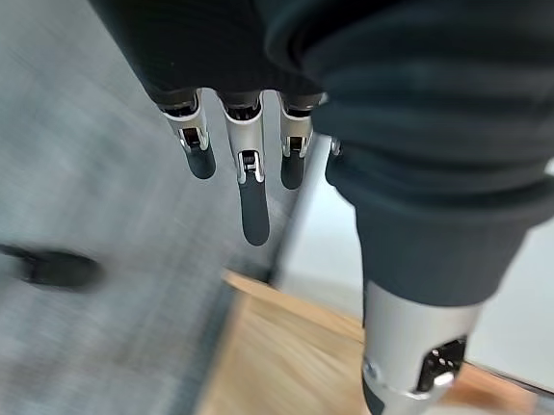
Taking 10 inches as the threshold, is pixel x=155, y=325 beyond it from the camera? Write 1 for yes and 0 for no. 1
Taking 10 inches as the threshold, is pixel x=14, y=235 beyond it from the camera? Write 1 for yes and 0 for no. 1
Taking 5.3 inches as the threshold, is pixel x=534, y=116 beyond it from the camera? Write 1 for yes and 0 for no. 0
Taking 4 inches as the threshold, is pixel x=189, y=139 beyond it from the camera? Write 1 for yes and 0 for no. 1
